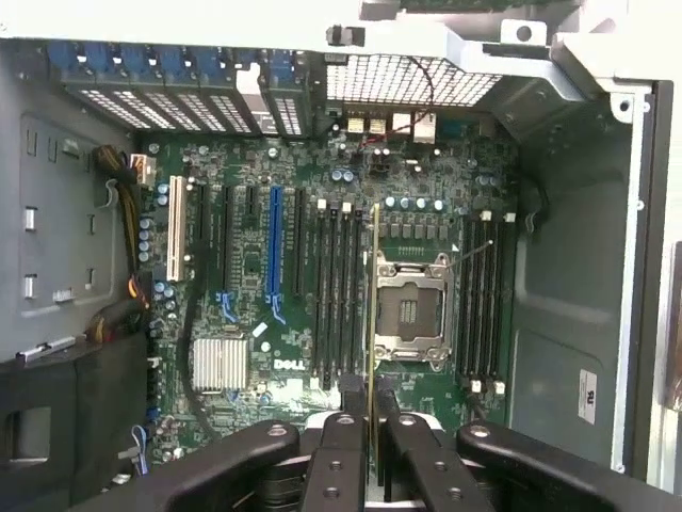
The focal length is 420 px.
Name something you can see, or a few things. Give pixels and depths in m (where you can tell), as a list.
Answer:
- ram (373, 320)
- motherboard (256, 320): 0.360 m

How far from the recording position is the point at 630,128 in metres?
0.21

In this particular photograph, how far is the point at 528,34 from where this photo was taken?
0.22 meters

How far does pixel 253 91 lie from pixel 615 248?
9.18 inches

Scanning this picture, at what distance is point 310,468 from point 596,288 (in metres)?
0.24

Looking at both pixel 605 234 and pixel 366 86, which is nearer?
pixel 605 234

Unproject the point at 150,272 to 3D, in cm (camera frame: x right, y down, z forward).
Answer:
(-15.9, 1.0, 35.2)

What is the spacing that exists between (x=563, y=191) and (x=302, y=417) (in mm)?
275

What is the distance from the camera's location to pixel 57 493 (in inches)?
9.34

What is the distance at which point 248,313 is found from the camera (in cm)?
36.0

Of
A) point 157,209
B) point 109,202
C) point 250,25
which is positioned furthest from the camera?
point 157,209

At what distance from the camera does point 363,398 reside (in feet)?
0.44

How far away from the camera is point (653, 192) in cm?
21.2

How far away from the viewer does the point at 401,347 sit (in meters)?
0.36

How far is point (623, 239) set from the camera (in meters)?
0.22

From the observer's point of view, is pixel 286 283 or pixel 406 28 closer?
pixel 406 28

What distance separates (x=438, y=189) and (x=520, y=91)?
0.373ft

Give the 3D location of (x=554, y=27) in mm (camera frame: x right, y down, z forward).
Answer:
(194, -211, 374)
